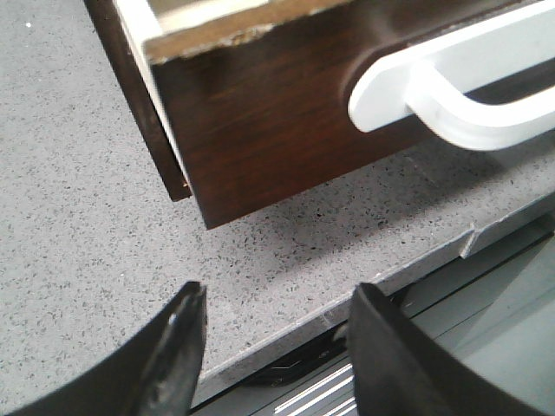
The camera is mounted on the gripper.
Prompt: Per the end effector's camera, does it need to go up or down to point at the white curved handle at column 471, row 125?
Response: up

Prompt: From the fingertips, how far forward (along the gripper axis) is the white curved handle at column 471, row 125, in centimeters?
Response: roughly 2.7 cm

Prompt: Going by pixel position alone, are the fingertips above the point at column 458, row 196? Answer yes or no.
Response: no

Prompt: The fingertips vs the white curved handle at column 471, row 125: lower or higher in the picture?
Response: lower

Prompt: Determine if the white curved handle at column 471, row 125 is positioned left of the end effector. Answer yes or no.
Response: no

